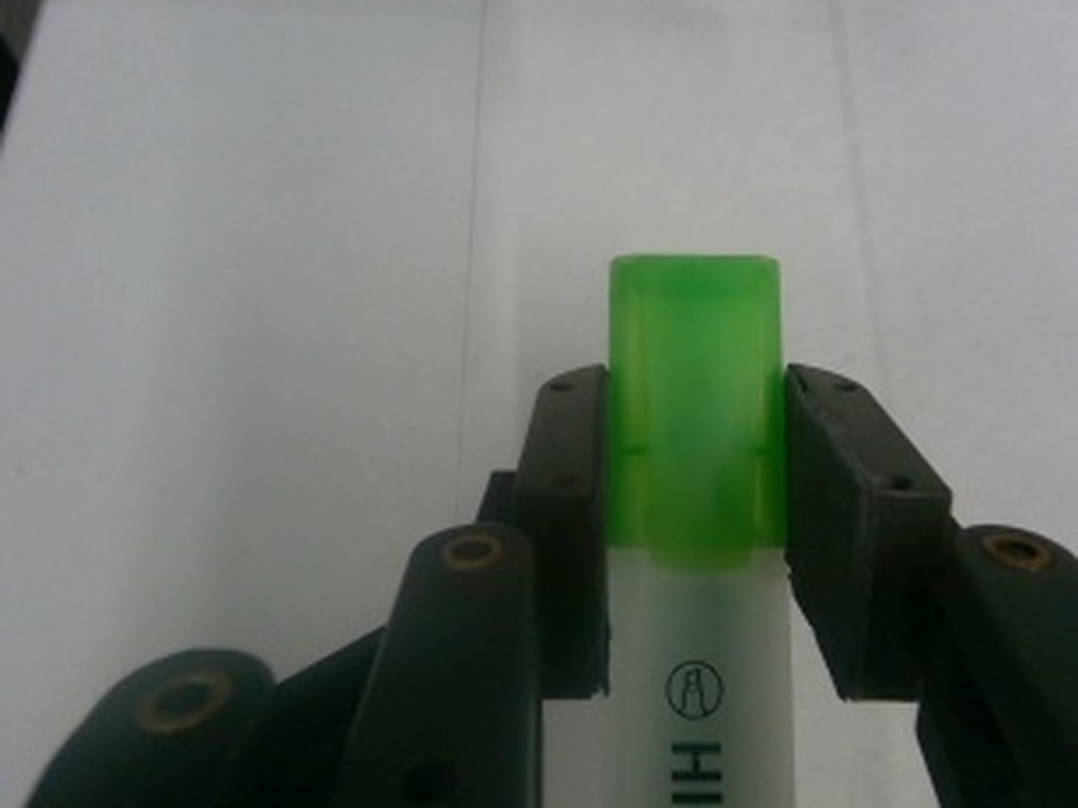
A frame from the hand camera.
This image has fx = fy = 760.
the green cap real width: 2.1 cm
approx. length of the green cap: 3.8 cm
